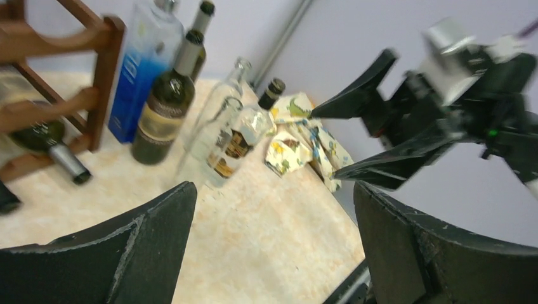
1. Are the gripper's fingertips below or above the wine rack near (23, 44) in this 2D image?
below
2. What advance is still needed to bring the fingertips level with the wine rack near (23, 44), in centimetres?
18.9
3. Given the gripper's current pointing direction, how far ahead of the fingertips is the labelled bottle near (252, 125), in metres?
0.288
